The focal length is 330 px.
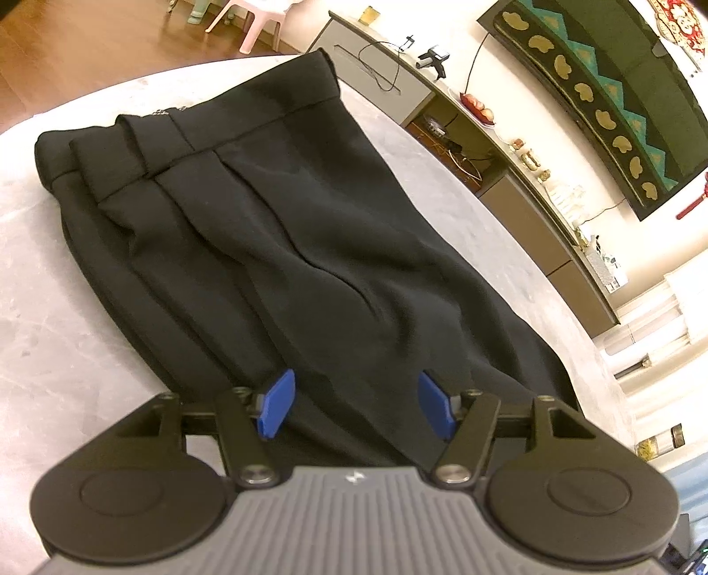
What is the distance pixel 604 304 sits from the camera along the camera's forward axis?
156.4 centimetres

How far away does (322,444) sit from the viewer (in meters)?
0.164

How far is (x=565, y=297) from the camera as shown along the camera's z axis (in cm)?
164.1

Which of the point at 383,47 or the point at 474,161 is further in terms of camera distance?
the point at 474,161

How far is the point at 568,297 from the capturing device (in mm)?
1628

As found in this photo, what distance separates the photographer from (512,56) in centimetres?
123.6

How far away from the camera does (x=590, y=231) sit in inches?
65.83

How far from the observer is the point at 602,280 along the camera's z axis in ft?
5.575

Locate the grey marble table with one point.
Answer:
[40,309]

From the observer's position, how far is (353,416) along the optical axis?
0.173 meters

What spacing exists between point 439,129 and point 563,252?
3.007ft

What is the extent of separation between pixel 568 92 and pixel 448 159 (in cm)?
78.7

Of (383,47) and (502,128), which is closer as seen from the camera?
(383,47)

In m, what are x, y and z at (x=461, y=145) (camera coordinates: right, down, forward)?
(0.565, -0.841, 1.578)

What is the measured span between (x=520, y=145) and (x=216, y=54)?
1.729 metres

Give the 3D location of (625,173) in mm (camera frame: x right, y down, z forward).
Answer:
(1500, -719, 1285)

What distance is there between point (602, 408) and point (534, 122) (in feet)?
5.132
